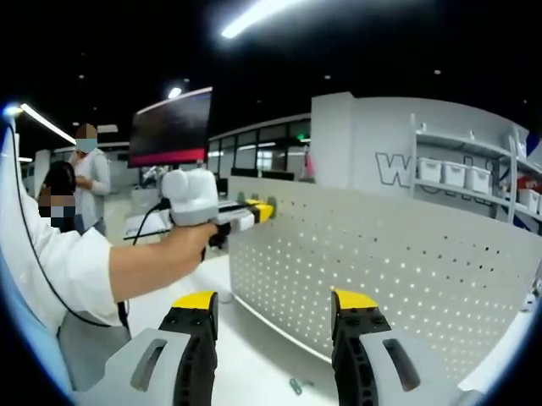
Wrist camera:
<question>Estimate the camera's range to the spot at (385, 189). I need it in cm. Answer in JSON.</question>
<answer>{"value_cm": 226.8}</answer>
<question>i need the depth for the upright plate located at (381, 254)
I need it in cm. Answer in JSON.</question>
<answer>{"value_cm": 21.6}</answer>
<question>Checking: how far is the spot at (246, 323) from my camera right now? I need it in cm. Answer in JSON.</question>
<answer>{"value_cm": 41.0}</answer>
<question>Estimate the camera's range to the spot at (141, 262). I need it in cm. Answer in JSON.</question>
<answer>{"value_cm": 17.7}</answer>
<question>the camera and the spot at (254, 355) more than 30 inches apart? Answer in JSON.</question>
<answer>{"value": false}</answer>
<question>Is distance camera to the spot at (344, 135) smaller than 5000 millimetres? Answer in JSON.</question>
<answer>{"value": true}</answer>
